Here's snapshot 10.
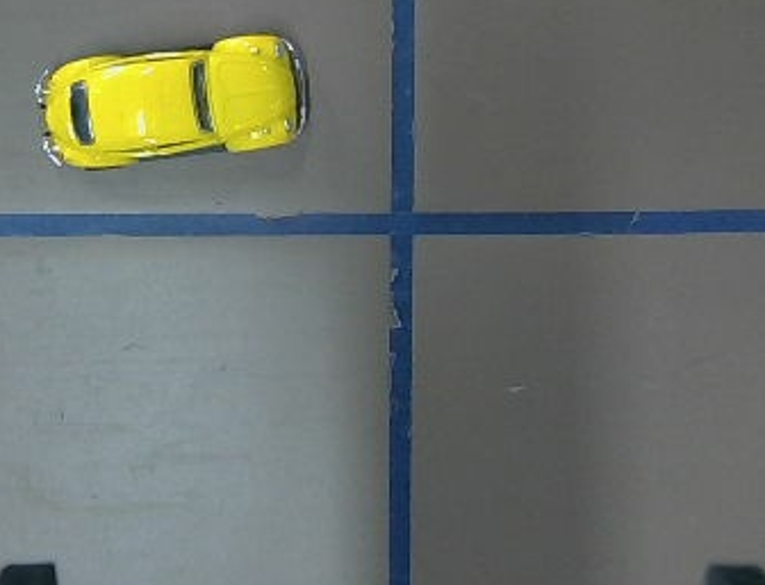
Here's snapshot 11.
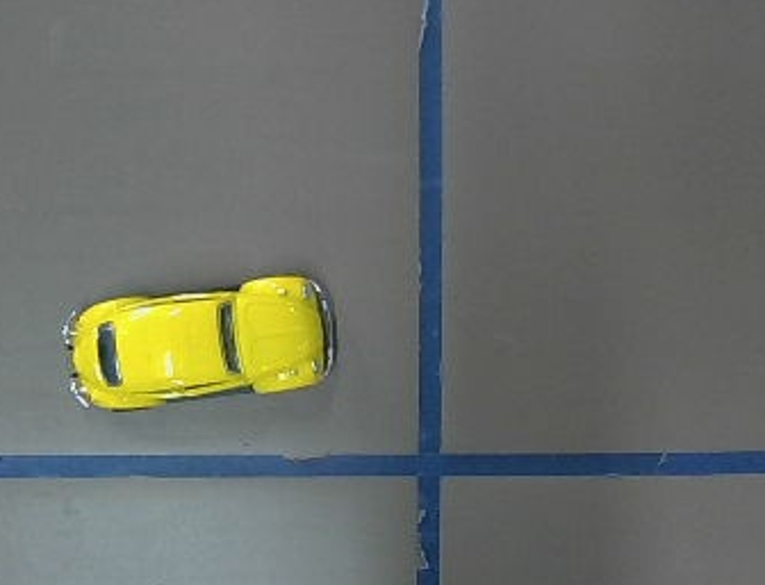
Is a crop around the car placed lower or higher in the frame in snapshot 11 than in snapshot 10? lower
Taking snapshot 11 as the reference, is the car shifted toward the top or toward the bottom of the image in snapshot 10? toward the top
